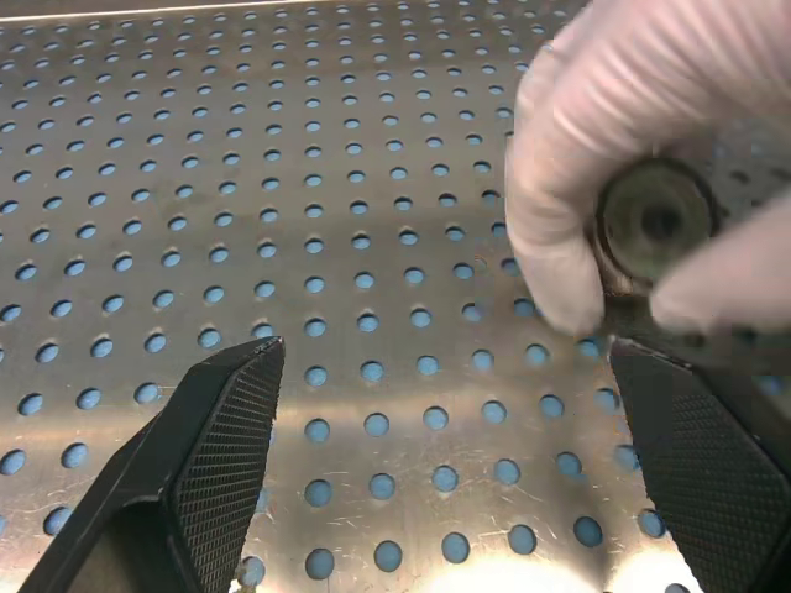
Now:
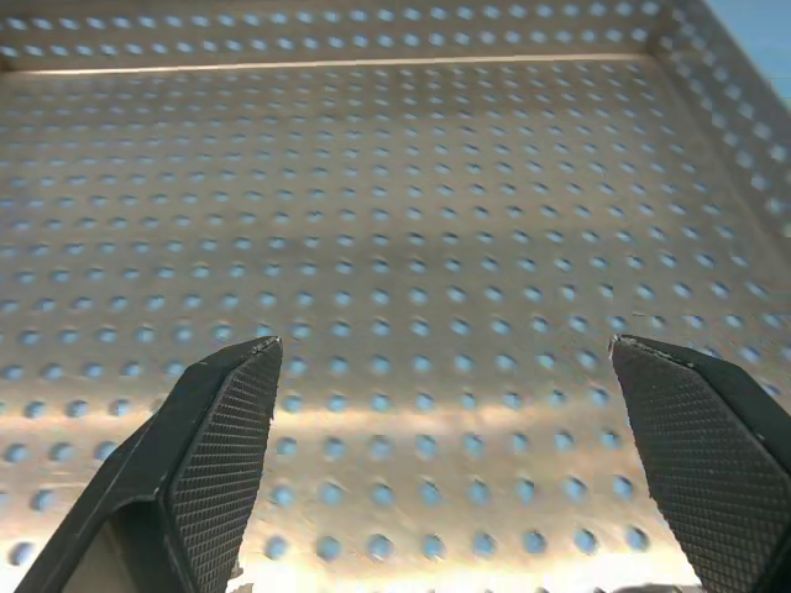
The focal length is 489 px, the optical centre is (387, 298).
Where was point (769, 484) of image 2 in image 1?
on the gripper
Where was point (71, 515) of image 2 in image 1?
on the gripper
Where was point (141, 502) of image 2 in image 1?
on the gripper
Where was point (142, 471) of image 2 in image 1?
on the gripper
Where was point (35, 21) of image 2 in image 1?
out of view
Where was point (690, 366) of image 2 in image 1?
on the gripper
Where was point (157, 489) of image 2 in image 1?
on the gripper
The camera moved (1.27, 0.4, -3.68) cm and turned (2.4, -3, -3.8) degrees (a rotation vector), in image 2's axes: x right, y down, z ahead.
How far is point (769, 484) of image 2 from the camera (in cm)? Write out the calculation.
Match in image 1: it moves with the camera, so can't triangulate
Depth by eye ≈ 6.1 cm
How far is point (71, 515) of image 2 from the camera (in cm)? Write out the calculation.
Match in image 1: it moves with the camera, so can't triangulate
Depth by eye ≈ 5.6 cm
